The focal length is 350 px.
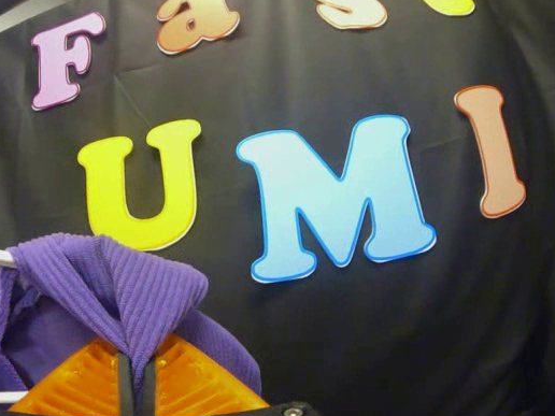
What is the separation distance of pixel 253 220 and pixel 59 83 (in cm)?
75.2

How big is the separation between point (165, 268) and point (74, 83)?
97.6 centimetres

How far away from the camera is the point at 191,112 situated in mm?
784

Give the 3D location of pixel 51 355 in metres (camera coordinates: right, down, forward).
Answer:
(-0.094, 0.083, 0.122)

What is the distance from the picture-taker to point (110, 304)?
124 mm

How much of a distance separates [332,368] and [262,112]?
659mm

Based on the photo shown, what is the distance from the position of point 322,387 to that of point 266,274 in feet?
1.10

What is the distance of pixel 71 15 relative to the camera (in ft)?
2.76

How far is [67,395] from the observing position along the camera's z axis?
79 mm

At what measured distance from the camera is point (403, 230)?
2.255 feet

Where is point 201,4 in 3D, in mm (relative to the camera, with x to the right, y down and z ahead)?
(-166, -663, 830)

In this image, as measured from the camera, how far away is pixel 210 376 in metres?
0.10

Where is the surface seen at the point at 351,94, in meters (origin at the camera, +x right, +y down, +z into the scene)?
(0.185, -0.276, 0.743)

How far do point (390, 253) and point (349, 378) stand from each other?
12.62 inches

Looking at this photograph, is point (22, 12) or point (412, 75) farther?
point (22, 12)

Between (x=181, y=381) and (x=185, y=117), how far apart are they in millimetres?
776

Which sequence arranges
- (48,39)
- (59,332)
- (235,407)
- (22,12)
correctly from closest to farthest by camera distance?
(235,407)
(59,332)
(48,39)
(22,12)

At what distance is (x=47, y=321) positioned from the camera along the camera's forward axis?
4.83 inches

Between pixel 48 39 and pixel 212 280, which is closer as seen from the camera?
pixel 212 280

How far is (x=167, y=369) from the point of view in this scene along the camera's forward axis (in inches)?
4.20

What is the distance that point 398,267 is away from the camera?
0.69 m

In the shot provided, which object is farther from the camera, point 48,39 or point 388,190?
point 48,39

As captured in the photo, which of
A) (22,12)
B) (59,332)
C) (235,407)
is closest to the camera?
(235,407)
